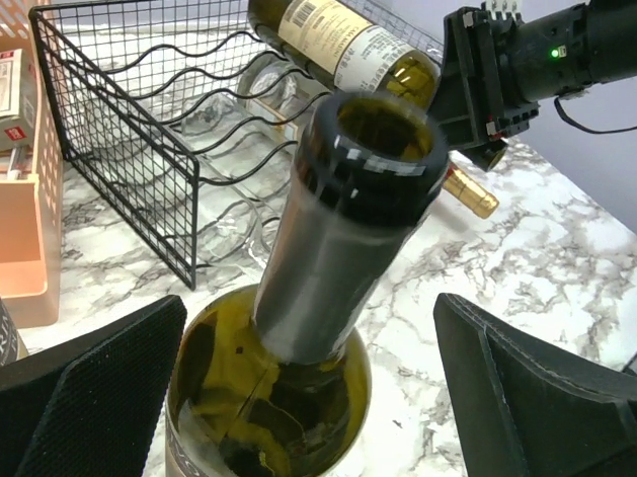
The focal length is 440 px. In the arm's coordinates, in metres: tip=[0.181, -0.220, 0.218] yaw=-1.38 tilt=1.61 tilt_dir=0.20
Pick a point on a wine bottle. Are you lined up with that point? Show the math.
Wine bottle: at (270, 379)
Where the gripper would land if it went straight down: (235, 473)
Error right in the image ≈ -0.012 m, ignoring height (the point only appears right of the landing spot because of the viewpoint)
Error up in the image ≈ -0.031 m, ignoring height (the point only appears above the landing spot because of the viewpoint)
Image right, in the arm's axes = (cos(yaw), sin(yaw)) = (cos(-1.38), sin(-1.38)) = (0.190, -0.982)
Image up, in the arm's axes = (-sin(yaw), cos(yaw)) = (0.982, 0.190)
Move = error right * image right + error up * image up = -0.012 * (0.190, -0.982) + (-0.031) * (0.982, 0.190) = (-0.033, 0.006) m
Goal = tip + move = (0.181, -0.220) + (-0.033, 0.006) = (0.148, -0.214) m
Distance to move = sqrt((-0.033)^2 + 0.006^2) = 0.034 m
Lined up (within 0.02 m)? 0.034 >= 0.02, so no
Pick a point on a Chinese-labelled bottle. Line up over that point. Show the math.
Chinese-labelled bottle: at (353, 56)
Where the gripper would land if it went straight down: (235, 473)
Error right in the image ≈ 0.044 m
Error up in the image ≈ 0.300 m
Image right, in the arm's axes = (cos(yaw), sin(yaw)) = (cos(-1.38), sin(-1.38)) = (0.190, -0.982)
Image up, in the arm's axes = (-sin(yaw), cos(yaw)) = (0.982, 0.190)
Move = error right * image right + error up * image up = 0.044 * (0.190, -0.982) + 0.300 * (0.982, 0.190) = (0.303, 0.014) m
Goal = tip + move = (0.181, -0.220) + (0.303, 0.014) = (0.484, -0.206) m
Distance to move = sqrt(0.303^2 + 0.014^2) = 0.303 m
Lined up before the move (within 0.02 m)? 0.303 >= 0.02, so no
